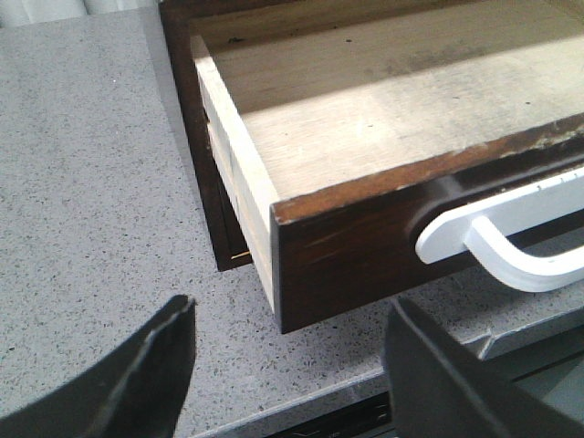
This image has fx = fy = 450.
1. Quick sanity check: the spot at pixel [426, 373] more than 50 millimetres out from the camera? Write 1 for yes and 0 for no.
1
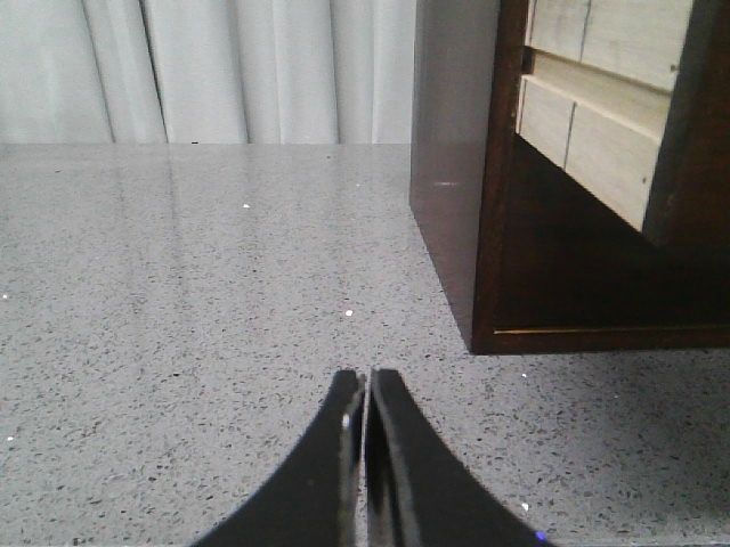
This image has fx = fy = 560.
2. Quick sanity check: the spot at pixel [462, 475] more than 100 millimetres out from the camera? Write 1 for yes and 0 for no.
0
